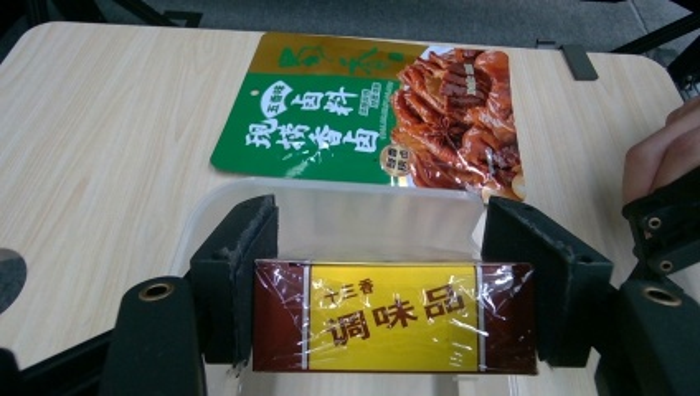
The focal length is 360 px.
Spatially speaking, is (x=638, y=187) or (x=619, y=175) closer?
(x=638, y=187)

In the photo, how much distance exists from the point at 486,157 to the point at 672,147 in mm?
107

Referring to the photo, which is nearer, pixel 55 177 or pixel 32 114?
pixel 55 177

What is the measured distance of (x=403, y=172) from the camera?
0.260 m

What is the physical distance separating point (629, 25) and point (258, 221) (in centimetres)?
186.9

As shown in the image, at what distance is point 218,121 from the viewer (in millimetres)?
288

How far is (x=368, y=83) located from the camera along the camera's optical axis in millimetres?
301

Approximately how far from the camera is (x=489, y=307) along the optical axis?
75 mm

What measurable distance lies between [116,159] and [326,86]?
0.172 metres

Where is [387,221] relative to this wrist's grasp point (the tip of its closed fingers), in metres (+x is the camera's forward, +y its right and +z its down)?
(0.056, 0.008, 0.004)

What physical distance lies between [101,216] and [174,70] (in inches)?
5.66

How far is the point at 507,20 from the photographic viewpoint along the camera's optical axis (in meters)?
1.388

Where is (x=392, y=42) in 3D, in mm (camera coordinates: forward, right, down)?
(332, 39, -145)

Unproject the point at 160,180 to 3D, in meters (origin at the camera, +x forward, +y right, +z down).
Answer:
(0.261, -0.138, -0.013)

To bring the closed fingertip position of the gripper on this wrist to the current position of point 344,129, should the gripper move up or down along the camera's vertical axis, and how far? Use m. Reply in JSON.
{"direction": "up", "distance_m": 0.060}

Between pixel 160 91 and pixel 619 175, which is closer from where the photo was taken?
pixel 619 175

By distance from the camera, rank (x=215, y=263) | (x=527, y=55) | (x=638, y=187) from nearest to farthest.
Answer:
(x=215, y=263), (x=638, y=187), (x=527, y=55)

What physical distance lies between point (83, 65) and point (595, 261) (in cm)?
39.7

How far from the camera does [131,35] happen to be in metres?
0.333

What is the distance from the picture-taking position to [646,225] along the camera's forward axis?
0.167 meters

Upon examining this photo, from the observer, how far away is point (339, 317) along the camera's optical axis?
74mm

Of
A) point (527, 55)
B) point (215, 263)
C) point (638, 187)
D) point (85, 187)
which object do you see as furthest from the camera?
point (527, 55)

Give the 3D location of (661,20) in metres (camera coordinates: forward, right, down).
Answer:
(1.428, 1.245, -0.712)

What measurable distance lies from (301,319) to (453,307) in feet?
0.104

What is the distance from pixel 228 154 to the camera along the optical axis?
0.882 feet

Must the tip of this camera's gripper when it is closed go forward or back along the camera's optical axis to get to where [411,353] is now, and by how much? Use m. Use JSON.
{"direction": "back", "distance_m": 0.039}

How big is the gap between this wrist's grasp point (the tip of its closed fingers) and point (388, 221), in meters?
0.056
